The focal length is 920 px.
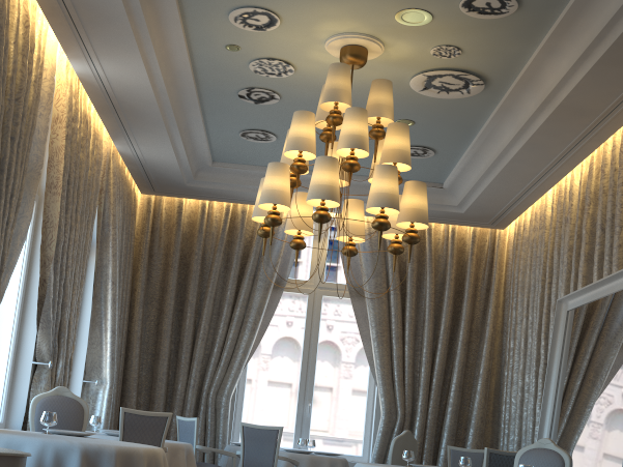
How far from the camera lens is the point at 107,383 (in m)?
10.8

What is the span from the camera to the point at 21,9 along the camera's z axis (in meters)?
7.02

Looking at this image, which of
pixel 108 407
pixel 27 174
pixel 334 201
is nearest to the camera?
pixel 334 201

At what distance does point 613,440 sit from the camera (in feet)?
23.7

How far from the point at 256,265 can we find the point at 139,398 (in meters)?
2.38

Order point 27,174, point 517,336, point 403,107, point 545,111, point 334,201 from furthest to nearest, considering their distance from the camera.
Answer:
1. point 517,336
2. point 403,107
3. point 545,111
4. point 27,174
5. point 334,201

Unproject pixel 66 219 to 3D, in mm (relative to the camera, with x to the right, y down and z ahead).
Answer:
(-2341, -141, 8673)

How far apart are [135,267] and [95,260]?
1.66m

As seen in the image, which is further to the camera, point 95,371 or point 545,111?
point 95,371

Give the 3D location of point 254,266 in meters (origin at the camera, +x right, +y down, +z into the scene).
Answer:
(-0.77, 0.45, 12.36)

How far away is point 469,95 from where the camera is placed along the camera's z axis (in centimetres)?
870

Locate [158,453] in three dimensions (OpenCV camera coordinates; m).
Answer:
(-1.10, 1.58, 6.48)

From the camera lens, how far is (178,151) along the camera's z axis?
418 inches

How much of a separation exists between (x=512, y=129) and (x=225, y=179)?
4.03m

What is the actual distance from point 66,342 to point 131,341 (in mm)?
3193

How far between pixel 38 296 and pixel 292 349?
10929mm

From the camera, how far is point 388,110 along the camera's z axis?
25.2 feet

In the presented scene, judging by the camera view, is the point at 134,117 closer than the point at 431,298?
Yes

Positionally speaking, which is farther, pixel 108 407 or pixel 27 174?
pixel 108 407

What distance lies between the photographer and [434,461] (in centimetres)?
1211

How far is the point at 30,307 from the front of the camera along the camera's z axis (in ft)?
28.3

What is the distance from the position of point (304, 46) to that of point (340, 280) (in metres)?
11.7

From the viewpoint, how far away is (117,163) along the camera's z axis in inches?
430
